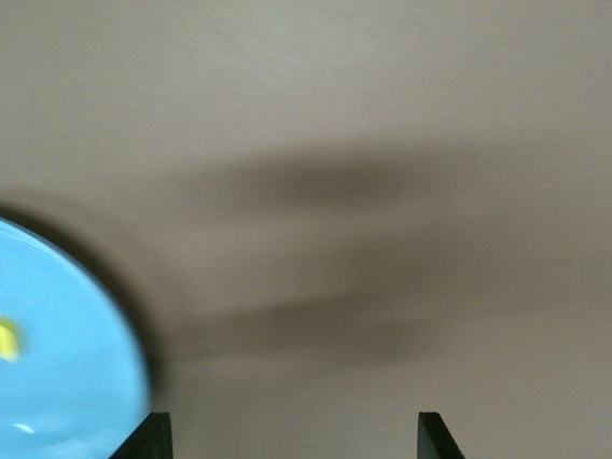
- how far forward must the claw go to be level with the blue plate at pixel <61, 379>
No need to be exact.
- 4 in
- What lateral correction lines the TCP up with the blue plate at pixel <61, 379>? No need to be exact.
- Left: 6 in
